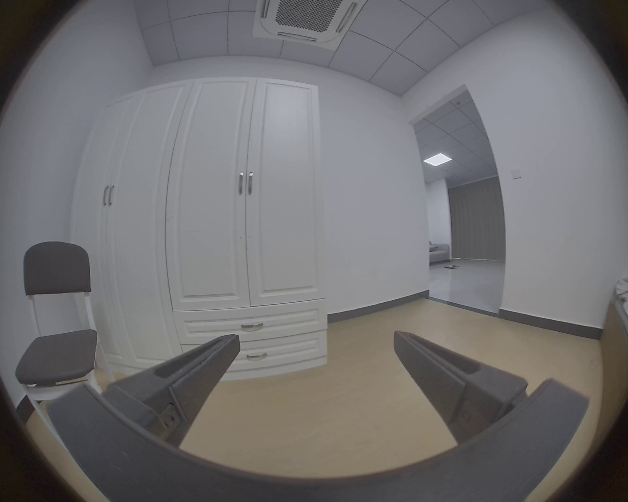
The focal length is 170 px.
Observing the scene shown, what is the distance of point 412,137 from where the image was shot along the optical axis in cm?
184.0

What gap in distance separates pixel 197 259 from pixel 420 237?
220.8 centimetres

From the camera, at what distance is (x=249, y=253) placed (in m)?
0.776

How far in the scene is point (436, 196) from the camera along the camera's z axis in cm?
443.2

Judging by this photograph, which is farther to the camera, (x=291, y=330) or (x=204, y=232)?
(x=291, y=330)

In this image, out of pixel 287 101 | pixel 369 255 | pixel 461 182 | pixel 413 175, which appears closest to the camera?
pixel 287 101

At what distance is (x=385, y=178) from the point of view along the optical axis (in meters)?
1.668

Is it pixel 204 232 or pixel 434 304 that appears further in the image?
pixel 434 304

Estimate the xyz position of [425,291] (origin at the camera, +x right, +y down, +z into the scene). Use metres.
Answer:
(1.472, 0.526, 1.960)

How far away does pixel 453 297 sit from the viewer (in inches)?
70.10

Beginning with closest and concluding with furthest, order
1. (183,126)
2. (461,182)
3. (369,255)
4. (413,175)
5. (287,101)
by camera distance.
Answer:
1. (183,126)
2. (287,101)
3. (369,255)
4. (413,175)
5. (461,182)

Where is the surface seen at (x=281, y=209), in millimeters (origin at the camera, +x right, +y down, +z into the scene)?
(-160, -207, 816)

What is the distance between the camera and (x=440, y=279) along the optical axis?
2.758 meters

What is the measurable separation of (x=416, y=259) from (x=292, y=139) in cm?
185.1

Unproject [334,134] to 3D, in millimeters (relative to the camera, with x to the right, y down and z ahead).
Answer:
(197, -1144, 1452)

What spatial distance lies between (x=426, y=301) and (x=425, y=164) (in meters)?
3.881

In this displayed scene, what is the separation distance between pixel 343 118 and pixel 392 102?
106.3 centimetres

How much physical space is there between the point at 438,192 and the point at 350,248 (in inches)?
190.66

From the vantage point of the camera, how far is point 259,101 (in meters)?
0.742

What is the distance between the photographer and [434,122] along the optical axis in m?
2.282

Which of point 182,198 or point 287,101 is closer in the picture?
point 182,198

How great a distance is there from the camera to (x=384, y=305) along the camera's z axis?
1.719 metres

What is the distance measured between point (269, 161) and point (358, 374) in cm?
125.1
